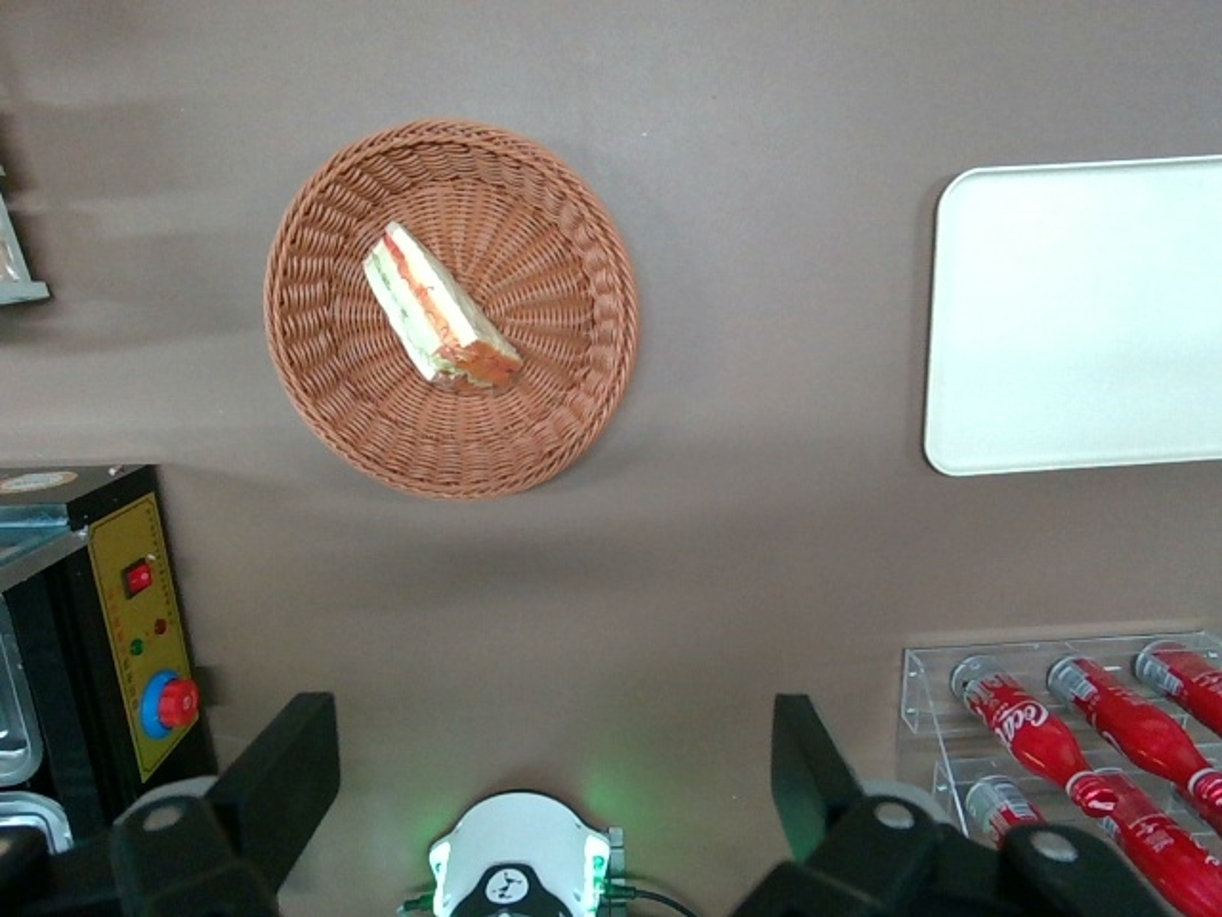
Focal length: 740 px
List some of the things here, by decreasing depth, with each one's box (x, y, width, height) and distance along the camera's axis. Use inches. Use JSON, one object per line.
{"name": "clear plastic bin", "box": [897, 632, 325, 222], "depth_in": 29.1}
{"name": "red soda bottle", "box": [1134, 640, 88, 96], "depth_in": 28.1}
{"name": "red soda bottle", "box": [964, 776, 79, 70], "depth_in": 26.0}
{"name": "white tray", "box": [926, 157, 296, 319], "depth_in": 25.5}
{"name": "red soda bottle", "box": [1048, 657, 174, 176], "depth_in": 25.2}
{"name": "red soda bottle", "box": [951, 655, 164, 163], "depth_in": 24.6}
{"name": "brown wicker basket", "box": [265, 120, 373, 379], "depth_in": 23.8}
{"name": "black and yellow machine", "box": [0, 466, 216, 380], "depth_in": 22.8}
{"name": "red soda bottle", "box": [1098, 770, 124, 147], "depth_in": 21.2}
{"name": "wrapped sandwich", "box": [363, 222, 158, 166], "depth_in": 20.3}

